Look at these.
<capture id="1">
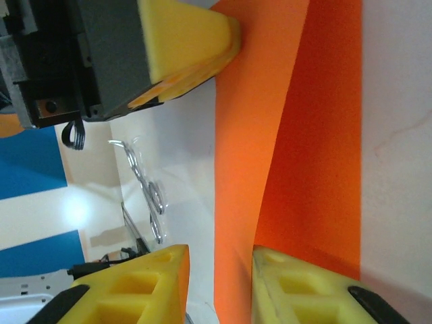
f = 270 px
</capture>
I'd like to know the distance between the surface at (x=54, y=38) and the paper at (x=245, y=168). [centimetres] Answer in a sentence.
The distance is about 11.3 centimetres.

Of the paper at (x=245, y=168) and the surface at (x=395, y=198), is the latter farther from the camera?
no

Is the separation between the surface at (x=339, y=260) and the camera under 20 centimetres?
yes

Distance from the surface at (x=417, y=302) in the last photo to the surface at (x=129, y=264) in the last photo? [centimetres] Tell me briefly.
About 9.0 centimetres.

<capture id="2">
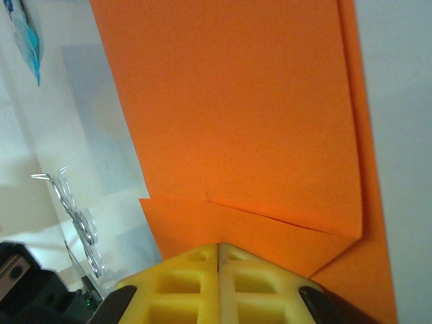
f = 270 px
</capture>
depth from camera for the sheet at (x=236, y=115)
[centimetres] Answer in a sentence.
The camera is 7.0 centimetres from the sheet at (x=236, y=115).

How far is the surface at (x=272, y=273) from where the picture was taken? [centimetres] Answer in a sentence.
The camera is 7.1 centimetres from the surface at (x=272, y=273).

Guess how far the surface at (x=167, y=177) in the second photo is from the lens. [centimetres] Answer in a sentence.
I'd estimate 11.0 centimetres.

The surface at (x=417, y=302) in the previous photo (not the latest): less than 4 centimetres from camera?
no

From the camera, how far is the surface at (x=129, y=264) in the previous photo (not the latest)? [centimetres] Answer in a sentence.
It's roughly 7.5 centimetres from the lens.

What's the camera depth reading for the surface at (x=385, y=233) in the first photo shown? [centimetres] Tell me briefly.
About 8.9 centimetres.

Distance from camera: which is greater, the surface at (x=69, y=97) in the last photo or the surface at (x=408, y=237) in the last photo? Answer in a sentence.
That would be the surface at (x=69, y=97) in the last photo.

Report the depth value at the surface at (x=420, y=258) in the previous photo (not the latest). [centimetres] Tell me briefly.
Depth: 8.0 centimetres.

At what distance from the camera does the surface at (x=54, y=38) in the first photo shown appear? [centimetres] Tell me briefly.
Around 12.4 centimetres.

